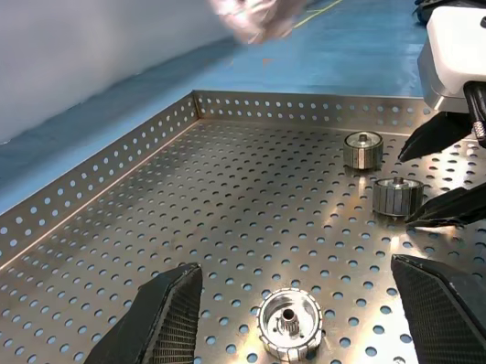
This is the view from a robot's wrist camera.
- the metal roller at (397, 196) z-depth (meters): 0.259
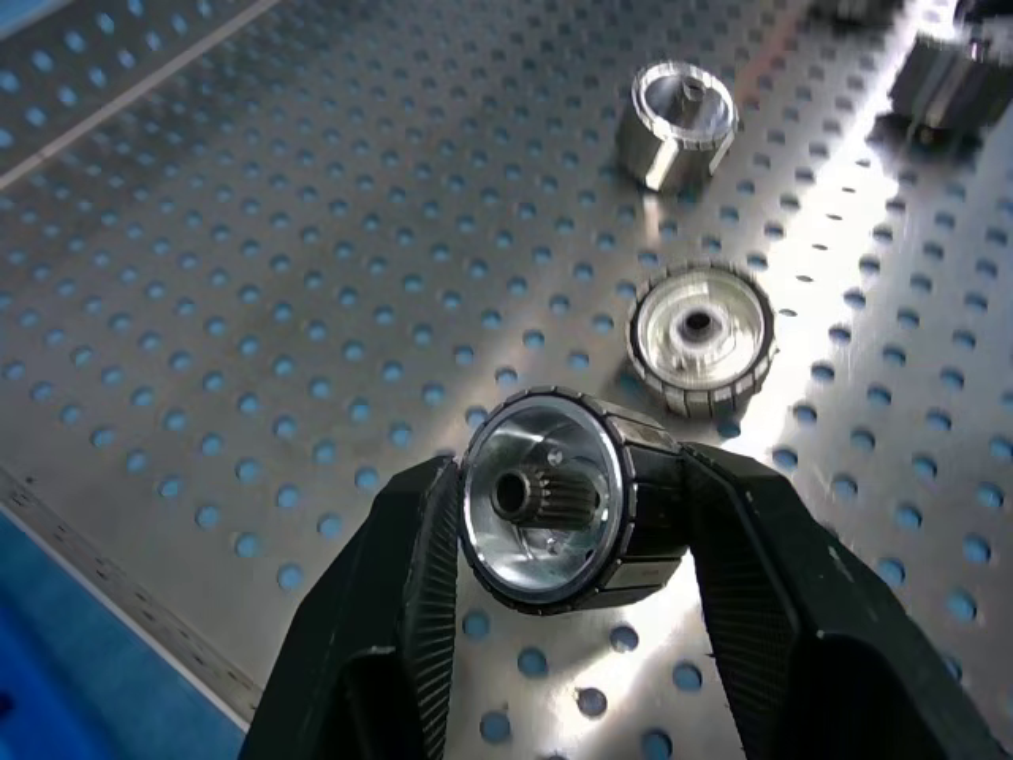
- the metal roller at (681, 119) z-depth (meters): 0.222
